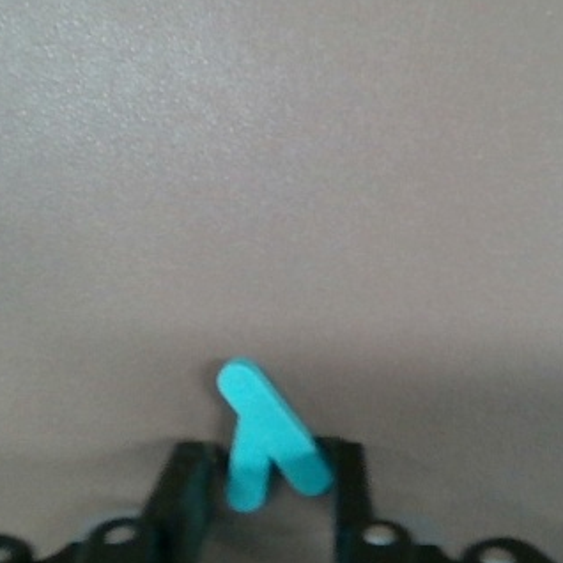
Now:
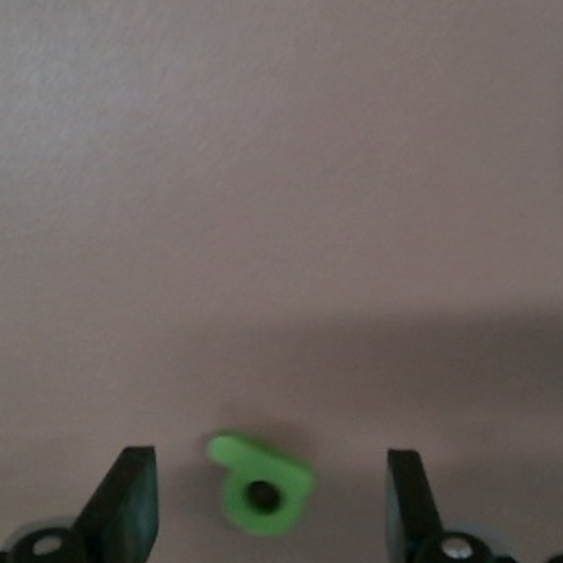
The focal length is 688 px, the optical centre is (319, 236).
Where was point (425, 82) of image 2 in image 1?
[505, 453]
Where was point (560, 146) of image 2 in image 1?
out of view
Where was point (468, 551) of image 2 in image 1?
on the gripper
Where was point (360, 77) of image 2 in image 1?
[428, 426]
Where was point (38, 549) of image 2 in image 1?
on the gripper
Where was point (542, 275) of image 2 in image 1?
out of view
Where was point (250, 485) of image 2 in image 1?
out of view
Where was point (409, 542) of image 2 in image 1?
on the gripper
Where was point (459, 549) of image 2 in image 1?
on the gripper
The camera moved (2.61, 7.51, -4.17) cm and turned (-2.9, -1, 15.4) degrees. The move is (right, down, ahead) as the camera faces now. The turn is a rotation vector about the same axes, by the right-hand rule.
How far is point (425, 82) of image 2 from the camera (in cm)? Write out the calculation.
In image 1: (505, 453)
Lens distortion: small
Without the rotation = (505, 453) rotated by (2.9, 1, -15.4) degrees = (561, 359)
Shift in y = 359 - 82 = 277 px
Pixels from centre = 359 - 236 = 123 px
Depth = (focal length × move down - pixels from centre × move ahead) / shift = (688 × 7.51 - 123 × (-4.17)) / 277 = (5166.88 - (-512.91)) / 277 = 5679.79 / 277 = 20.5 cm
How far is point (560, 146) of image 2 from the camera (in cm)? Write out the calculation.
In image 1: out of view, so can't triangulate
Depth by eye ≈ 20.5 cm
